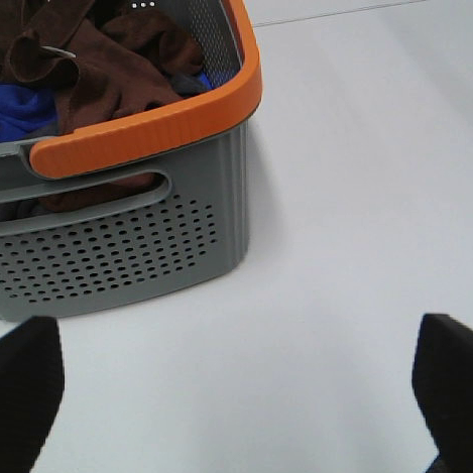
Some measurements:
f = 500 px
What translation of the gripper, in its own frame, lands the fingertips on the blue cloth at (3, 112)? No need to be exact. 21 cm left, 0 cm up and 36 cm forward.
